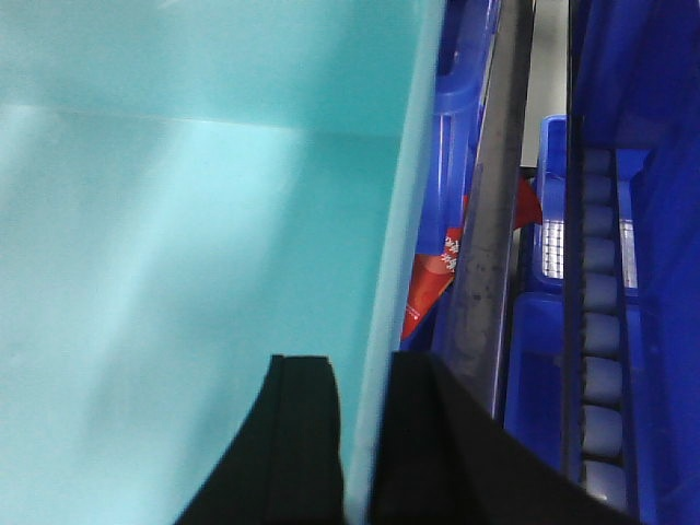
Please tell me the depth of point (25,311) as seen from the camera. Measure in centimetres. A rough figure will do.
Around 22 centimetres.
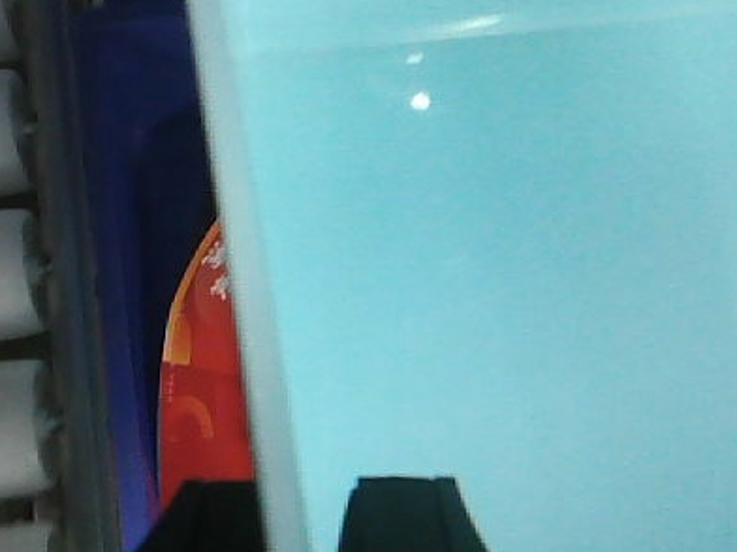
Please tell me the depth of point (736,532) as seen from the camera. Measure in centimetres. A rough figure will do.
Around 21 centimetres.
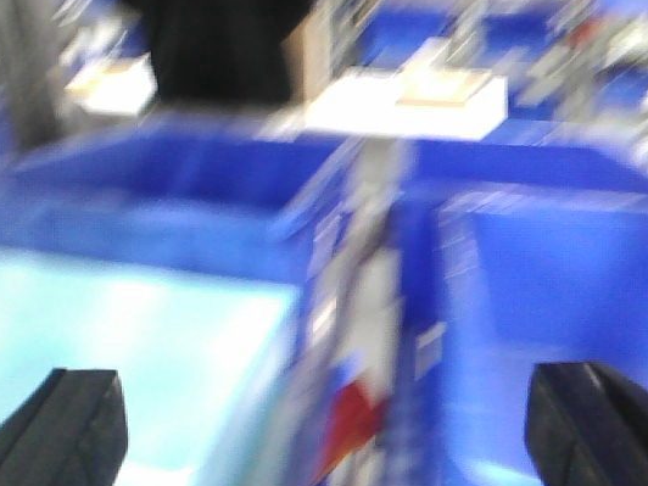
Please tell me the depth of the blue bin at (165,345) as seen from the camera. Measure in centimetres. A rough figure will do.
Around 52 centimetres.
